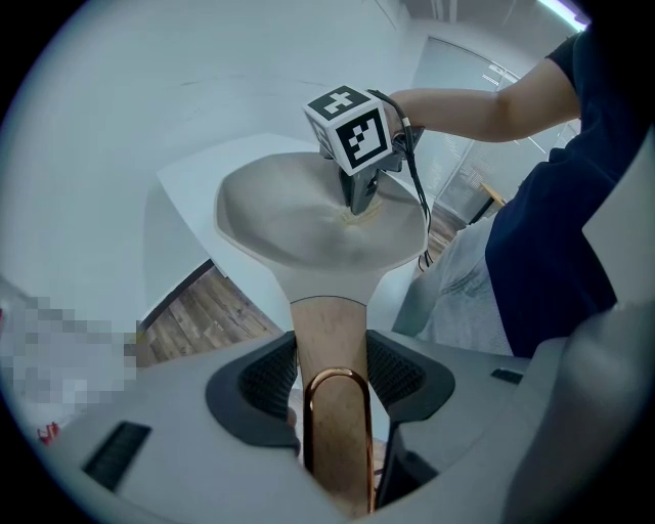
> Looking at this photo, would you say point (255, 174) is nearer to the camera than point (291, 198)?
Yep
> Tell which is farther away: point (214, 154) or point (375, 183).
Point (214, 154)
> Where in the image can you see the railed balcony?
No railed balcony in this image
